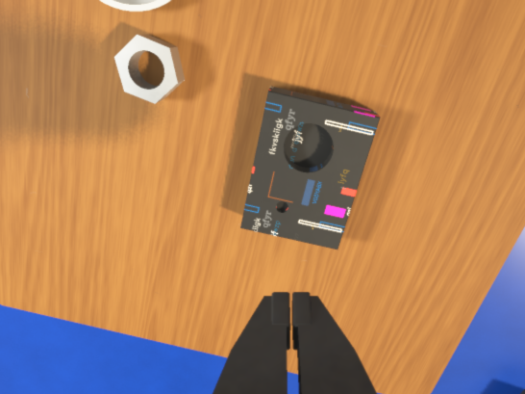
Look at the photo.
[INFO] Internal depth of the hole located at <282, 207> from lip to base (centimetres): 0.3
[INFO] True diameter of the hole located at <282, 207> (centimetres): 0.6
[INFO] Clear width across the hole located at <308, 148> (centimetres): 2.4
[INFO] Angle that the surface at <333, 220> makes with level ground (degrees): 0
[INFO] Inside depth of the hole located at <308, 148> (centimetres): 0.8
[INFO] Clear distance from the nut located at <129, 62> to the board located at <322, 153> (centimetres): 4.1
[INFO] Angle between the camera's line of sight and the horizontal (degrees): 69
